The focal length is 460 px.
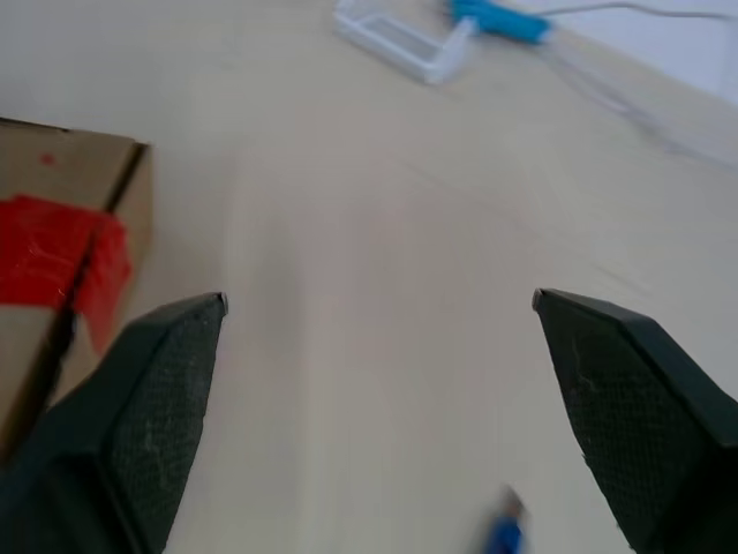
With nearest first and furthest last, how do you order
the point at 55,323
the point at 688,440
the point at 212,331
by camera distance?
1. the point at 688,440
2. the point at 212,331
3. the point at 55,323

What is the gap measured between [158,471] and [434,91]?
0.42 metres

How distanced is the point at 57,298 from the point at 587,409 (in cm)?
15.8

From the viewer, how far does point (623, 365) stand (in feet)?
0.23

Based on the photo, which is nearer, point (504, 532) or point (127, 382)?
point (127, 382)

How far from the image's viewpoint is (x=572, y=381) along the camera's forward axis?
3.43 inches

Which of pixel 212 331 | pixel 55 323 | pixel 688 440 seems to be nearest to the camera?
pixel 688 440

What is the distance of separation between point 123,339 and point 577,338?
3.07 inches

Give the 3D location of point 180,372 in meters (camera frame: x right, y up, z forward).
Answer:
(-0.030, -0.016, 0.076)

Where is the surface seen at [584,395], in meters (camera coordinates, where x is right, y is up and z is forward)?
(0.040, -0.022, 0.082)

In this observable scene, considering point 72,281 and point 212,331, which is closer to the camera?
point 212,331

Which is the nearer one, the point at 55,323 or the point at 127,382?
the point at 127,382

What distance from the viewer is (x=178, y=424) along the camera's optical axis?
0.07 metres

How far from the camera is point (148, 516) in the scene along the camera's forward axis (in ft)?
0.21

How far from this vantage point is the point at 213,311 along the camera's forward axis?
9.6 centimetres

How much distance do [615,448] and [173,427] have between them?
0.07 m

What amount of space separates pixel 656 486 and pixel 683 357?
1.9 centimetres

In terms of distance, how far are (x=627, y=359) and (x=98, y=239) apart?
17.3cm

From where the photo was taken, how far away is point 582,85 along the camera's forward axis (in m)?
0.50

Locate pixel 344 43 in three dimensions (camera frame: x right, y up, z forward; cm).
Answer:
(-1.7, 22.6, 44.6)

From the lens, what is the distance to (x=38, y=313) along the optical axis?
14.6 cm

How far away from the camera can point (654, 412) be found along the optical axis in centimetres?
6.4

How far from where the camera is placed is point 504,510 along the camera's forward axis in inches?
7.11
